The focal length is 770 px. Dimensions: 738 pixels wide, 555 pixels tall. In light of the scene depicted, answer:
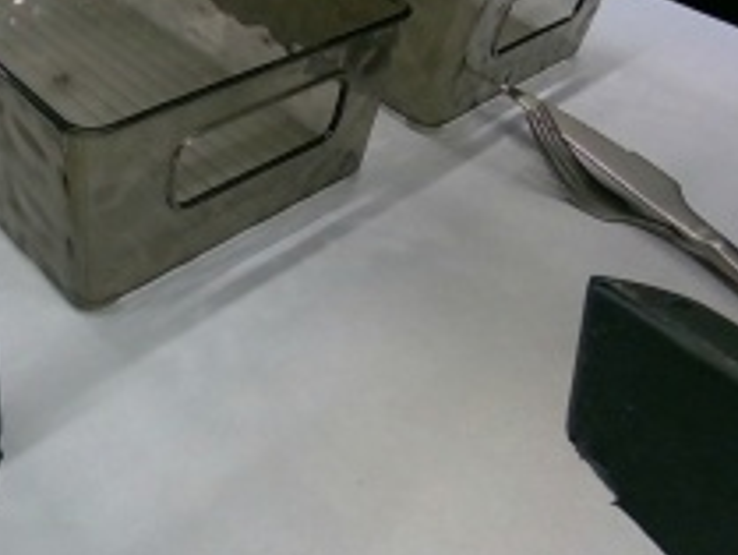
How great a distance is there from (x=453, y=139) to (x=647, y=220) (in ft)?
0.302

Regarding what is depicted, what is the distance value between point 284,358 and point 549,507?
9.3cm

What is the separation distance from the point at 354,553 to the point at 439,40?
0.749 feet

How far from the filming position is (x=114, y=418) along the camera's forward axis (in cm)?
22.8

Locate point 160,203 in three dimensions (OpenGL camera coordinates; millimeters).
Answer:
(-68, 24, -243)

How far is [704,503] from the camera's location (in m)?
0.084

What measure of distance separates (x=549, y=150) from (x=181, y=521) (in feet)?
0.813

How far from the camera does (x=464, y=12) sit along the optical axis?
13.33 inches

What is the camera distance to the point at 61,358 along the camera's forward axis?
0.238 metres

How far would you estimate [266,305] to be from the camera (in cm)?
27.6

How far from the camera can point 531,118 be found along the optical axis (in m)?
0.387

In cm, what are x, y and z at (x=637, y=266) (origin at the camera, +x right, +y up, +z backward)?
(10.8, 0.5, -34.1)

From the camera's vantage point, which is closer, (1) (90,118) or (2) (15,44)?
(1) (90,118)

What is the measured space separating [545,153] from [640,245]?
0.061 meters

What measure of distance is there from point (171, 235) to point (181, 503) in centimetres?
9.3

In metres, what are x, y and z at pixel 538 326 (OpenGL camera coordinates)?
(0.061, -0.018, -0.302)

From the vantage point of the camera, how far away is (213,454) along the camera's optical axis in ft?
0.748

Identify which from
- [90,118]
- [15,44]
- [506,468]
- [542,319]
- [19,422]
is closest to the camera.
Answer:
[19,422]

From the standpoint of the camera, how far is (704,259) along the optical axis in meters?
0.346

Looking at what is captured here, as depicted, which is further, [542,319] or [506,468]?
[542,319]

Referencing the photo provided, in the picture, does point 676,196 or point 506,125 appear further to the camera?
point 506,125

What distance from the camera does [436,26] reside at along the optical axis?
1.139 ft

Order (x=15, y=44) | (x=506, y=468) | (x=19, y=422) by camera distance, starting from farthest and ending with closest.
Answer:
1. (x=15, y=44)
2. (x=506, y=468)
3. (x=19, y=422)
